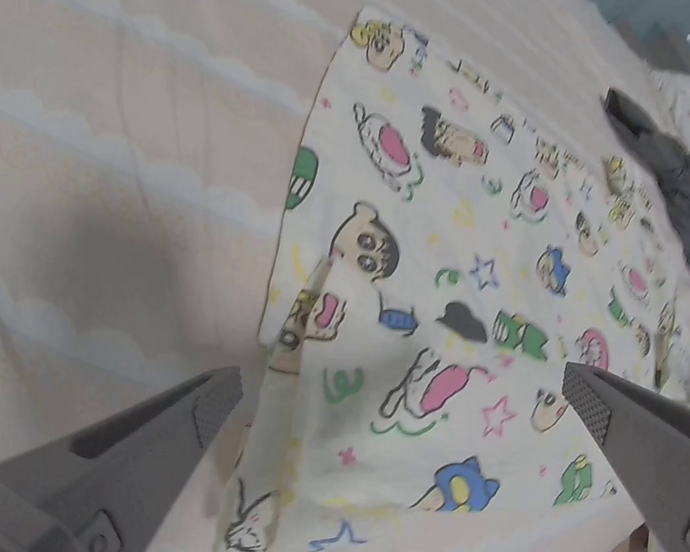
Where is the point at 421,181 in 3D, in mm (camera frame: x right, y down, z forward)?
(48, -60, 209)

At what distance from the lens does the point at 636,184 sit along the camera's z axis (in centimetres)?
40.9

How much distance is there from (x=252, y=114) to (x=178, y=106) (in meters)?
0.039

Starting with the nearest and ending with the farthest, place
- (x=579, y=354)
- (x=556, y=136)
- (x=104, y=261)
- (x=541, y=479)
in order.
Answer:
(x=104, y=261), (x=541, y=479), (x=579, y=354), (x=556, y=136)

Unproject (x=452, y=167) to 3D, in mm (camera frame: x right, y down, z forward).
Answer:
(75, -75, 224)

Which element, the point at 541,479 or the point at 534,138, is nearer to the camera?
the point at 541,479

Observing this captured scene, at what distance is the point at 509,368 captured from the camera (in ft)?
0.593

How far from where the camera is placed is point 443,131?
228 mm

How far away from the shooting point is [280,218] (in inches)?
6.52

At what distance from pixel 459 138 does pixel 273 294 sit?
0.180m

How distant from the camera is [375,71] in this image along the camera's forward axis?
0.210 meters

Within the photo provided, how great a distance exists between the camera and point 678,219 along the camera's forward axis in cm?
47.4

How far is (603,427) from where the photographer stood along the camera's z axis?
70 millimetres

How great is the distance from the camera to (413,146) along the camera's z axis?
213 millimetres

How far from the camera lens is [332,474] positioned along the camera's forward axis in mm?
131

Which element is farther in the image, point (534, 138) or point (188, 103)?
point (534, 138)

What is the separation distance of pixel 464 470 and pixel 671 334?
39.5cm

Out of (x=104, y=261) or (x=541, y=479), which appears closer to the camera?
(x=104, y=261)

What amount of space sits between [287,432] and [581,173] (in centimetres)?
37.7

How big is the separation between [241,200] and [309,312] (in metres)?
0.061

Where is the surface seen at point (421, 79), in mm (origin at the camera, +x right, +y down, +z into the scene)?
(56, -150, 230)

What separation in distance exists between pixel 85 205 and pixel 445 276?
18.7cm

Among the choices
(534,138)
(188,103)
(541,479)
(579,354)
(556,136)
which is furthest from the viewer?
(556,136)
